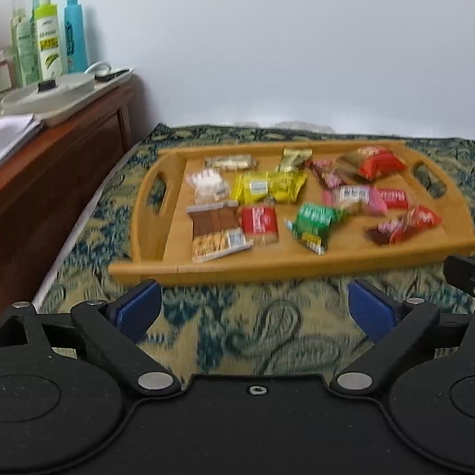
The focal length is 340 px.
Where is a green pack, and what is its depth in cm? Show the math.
Location: (316, 221)
Edges: (303, 244), (325, 206)
Span in the image = sqrt((325 - 303)^2 + (244 - 206)^2) = 44 px
True span: about 4.2 cm
Depth = focal length * true span / span in the image = 340 * 4.2 / 44 = 32.5 cm
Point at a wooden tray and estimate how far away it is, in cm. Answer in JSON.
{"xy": [259, 269], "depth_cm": 27.5}
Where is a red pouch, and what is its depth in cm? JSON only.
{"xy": [379, 164], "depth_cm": 40.6}
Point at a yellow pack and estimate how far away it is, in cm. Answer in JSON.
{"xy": [268, 186], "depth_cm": 36.9}
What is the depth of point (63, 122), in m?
0.41
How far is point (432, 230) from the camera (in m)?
0.33
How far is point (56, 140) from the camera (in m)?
0.36
